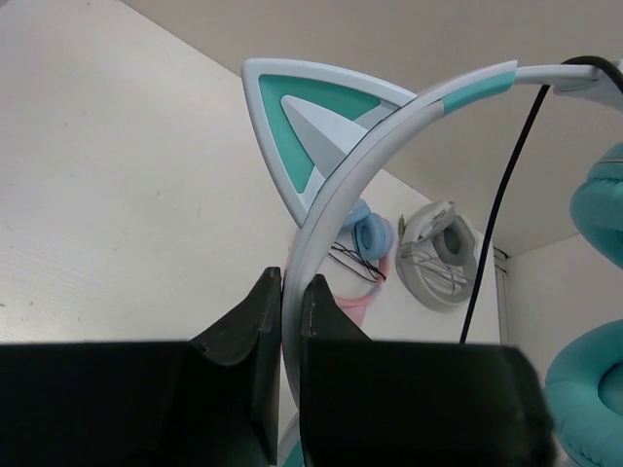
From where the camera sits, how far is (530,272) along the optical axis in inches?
39.21

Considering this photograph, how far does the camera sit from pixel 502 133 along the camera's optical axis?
738 mm

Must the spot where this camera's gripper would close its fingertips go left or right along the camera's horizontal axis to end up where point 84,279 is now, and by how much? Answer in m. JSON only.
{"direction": "left", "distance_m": 0.276}

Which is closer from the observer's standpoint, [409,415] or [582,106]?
[409,415]

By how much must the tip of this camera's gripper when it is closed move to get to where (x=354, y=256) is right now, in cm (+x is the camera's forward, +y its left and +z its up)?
(57.1, -8.7, -2.0)

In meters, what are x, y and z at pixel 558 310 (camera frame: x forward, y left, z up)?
(0.892, -0.581, -0.174)

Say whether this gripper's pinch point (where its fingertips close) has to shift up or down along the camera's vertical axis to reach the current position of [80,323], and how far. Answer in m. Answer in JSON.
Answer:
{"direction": "down", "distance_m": 0.087}

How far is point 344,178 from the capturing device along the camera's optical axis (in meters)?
0.117

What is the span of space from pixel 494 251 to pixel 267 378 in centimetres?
109.2

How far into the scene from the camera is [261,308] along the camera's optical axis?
0.331 ft

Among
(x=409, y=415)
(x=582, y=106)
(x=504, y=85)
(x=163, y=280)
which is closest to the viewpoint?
(x=409, y=415)

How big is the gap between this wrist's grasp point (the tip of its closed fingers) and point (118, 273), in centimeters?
42.4

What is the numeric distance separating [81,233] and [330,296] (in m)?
0.483

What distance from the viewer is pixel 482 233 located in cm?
100.7

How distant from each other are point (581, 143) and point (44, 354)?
0.893 meters

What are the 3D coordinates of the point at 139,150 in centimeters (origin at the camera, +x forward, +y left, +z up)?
(57.6, 26.0, 13.1)

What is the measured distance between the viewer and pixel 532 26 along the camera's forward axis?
57.0cm

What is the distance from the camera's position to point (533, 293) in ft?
3.158

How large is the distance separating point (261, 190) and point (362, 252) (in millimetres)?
218

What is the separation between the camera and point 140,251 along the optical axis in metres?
0.520

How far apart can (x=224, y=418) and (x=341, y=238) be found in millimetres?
675

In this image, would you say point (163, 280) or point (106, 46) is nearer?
point (163, 280)

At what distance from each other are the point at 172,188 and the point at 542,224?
855mm

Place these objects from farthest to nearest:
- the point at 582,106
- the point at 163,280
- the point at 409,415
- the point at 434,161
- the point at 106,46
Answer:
1. the point at 434,161
2. the point at 582,106
3. the point at 106,46
4. the point at 163,280
5. the point at 409,415

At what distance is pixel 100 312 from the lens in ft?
1.530

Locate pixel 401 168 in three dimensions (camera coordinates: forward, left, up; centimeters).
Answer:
(87.1, -20.5, 15.5)

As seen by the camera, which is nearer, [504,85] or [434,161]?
[504,85]
